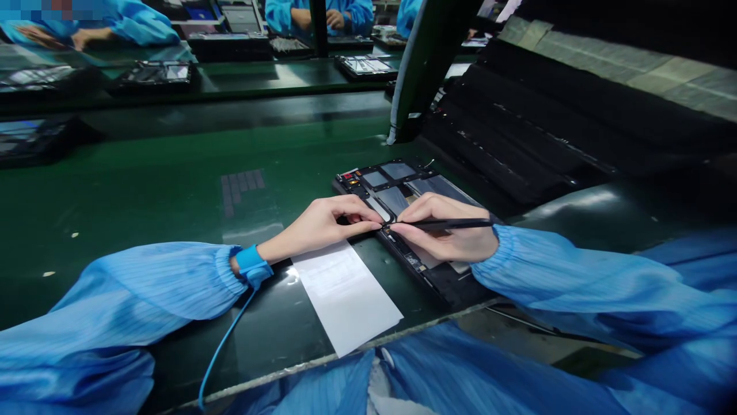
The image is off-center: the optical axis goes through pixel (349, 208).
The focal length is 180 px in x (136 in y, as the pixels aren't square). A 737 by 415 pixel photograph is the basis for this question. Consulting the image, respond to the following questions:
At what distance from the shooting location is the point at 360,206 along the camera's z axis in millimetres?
201

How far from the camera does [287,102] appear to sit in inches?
33.78

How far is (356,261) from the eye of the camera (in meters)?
0.21

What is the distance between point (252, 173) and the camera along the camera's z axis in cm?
29.9

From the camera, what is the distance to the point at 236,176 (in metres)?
0.29

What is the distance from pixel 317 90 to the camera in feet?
2.10

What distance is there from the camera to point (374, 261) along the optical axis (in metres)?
0.22

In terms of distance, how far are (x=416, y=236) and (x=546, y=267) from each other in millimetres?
111

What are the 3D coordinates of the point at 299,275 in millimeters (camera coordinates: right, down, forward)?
(-56, 100, 202)

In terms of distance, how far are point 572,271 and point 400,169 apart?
22.6 centimetres

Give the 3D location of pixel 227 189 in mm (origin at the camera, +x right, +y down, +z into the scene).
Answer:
(-188, -38, 277)

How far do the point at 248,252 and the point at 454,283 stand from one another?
208mm

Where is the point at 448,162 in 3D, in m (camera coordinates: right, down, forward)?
(0.173, -0.106, 0.312)

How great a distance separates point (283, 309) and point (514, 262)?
8.99 inches

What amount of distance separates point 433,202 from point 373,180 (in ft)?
0.43

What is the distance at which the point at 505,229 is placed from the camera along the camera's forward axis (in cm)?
18.2

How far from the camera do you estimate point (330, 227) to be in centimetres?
18.2

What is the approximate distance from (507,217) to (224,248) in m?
0.37
